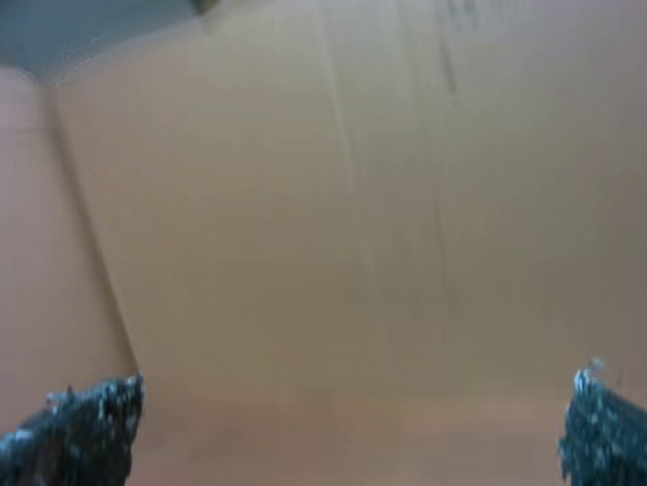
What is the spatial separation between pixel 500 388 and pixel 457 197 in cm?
32.0

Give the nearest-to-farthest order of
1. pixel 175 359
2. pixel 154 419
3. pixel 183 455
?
pixel 183 455 < pixel 154 419 < pixel 175 359

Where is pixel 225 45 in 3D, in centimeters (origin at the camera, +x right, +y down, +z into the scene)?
(-17.0, -34.7, 77.8)

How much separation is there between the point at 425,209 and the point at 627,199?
28.8cm

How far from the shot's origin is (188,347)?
1.059 metres

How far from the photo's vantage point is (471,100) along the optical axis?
62.6 centimetres

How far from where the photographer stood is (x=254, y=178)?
0.830 metres

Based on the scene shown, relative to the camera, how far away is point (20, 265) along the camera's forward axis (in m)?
1.011

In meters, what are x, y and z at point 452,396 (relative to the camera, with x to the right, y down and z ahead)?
(0.215, 0.255, 0.713)

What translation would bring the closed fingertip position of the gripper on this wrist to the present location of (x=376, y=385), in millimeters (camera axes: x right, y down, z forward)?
(92, 228, 707)

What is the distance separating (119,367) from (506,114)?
3.650 feet

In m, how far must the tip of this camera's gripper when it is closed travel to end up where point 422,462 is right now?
0.587

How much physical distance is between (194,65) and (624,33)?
2.256 feet

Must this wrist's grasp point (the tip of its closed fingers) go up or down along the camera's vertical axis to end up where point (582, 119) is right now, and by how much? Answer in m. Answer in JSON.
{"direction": "up", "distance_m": 0.204}

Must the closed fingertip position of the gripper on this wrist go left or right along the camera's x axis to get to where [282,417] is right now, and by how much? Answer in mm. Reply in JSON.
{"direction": "left", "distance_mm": 79}

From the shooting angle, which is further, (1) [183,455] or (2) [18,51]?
(2) [18,51]

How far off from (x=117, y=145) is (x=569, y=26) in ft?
2.855

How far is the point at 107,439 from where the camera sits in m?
0.086

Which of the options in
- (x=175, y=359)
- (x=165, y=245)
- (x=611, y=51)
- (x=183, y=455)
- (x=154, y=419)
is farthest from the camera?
(x=175, y=359)

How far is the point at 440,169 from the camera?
675 millimetres

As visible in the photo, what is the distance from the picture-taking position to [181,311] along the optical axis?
1.030 metres

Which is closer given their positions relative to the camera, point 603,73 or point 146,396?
point 603,73

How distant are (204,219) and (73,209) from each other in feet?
1.359

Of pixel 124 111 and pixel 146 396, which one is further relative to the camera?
pixel 146 396

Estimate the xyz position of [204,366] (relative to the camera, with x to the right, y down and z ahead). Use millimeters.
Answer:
(-278, 290, 1054)

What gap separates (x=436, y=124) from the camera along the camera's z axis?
65.8cm

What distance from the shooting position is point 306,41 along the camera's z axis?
2.330 ft
